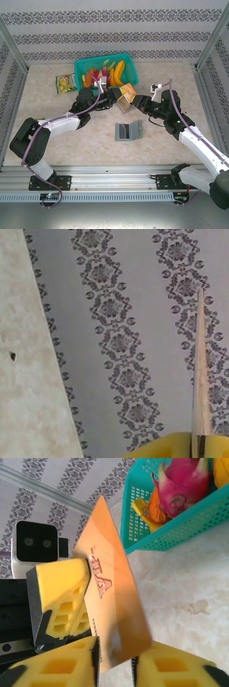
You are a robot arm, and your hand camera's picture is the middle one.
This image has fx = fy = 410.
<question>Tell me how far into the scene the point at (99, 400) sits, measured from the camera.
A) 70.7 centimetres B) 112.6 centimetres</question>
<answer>A</answer>
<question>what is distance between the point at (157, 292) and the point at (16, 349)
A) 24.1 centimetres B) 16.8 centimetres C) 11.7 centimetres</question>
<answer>A</answer>
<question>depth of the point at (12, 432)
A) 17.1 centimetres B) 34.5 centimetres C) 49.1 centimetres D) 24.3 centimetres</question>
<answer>C</answer>
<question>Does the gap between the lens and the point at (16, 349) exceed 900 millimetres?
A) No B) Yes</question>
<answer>A</answer>
